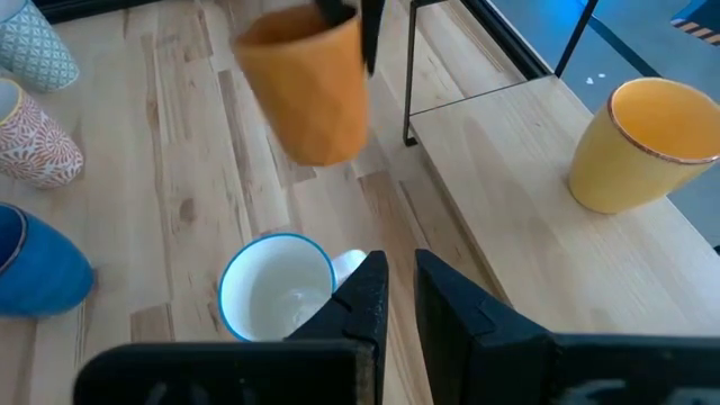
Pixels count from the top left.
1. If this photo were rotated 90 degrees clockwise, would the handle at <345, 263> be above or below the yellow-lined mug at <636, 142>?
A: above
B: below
A
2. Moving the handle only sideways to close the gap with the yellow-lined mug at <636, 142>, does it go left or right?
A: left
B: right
B
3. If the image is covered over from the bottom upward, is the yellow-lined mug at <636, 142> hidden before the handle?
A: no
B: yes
A
